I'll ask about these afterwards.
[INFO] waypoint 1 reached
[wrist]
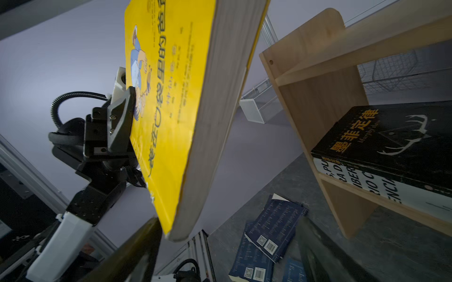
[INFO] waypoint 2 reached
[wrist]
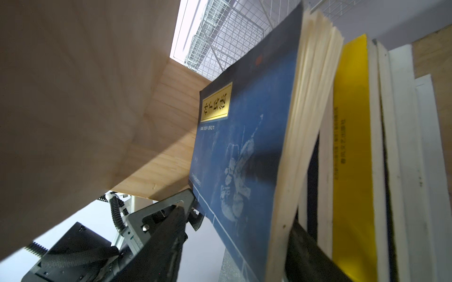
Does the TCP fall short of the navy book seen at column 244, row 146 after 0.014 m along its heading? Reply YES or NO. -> YES
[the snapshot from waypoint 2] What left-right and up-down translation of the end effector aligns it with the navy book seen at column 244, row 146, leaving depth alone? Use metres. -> Right 0.012 m and up 0.035 m
